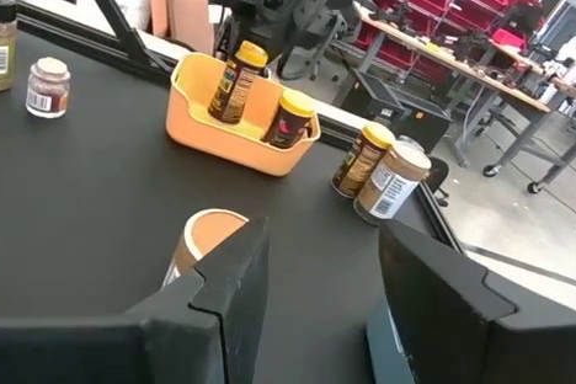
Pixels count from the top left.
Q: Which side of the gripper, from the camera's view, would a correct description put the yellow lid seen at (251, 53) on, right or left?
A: left
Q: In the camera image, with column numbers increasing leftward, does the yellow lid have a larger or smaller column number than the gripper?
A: larger
